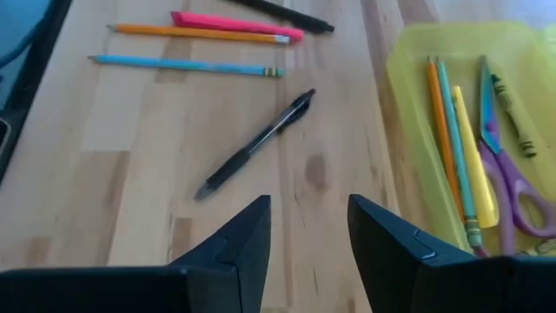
Question: Looking at this photo, what's the depth of the green crayon at (514, 115)? In cm, please. Round it.
Answer: 26 cm.

Question: How far off is the green crayon at (514, 115) from the yellow marker at (473, 156)? In cm, please. Round it.
Answer: Best guess: 8 cm.

Question: How much distance separates the camera from the yellow marker at (473, 156)? In cm, please. Round it.
Answer: Approximately 23 cm.

Question: For the point at (63, 81) and the point at (32, 227), whose distance to the camera is larger?
Answer: The point at (63, 81), by depth.

